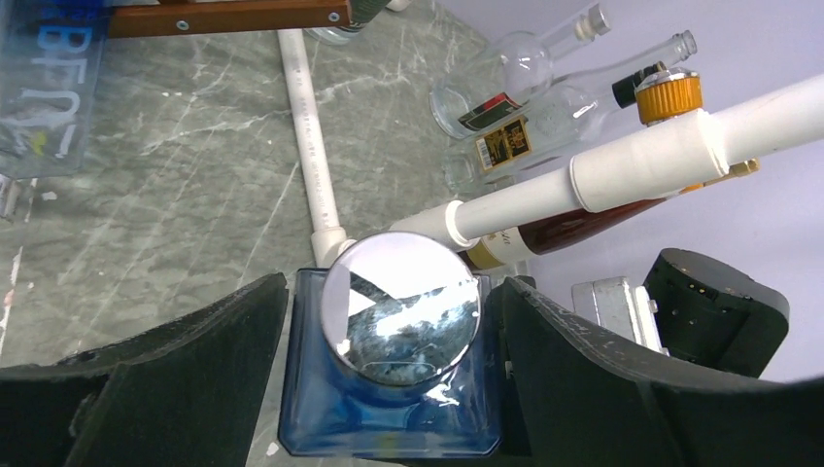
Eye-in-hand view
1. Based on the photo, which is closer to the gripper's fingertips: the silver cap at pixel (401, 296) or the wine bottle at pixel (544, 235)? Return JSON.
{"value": "silver cap"}
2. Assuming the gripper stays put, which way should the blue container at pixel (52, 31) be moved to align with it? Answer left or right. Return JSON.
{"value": "right"}
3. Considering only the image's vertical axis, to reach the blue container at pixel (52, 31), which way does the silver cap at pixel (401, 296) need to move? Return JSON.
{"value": "up"}
